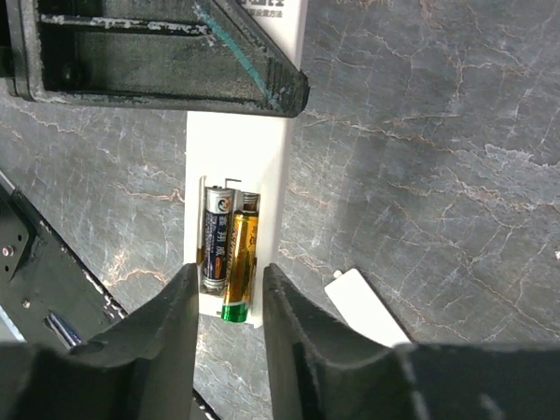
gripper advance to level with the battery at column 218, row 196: 0.8 in
